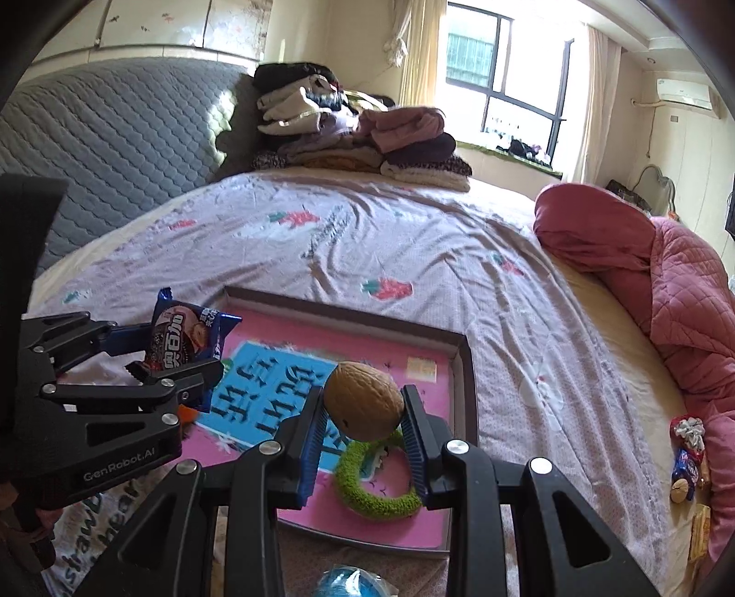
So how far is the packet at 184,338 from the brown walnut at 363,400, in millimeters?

About 119 millimeters.

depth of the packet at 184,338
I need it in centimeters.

It's about 14.5 centimeters away.

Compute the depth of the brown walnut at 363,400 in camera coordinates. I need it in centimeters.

Roughly 9.8 centimeters.

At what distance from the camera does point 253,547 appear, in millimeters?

It's about 40 millimeters away.

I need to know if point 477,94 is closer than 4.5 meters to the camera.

yes

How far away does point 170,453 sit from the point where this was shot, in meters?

About 0.085 meters.

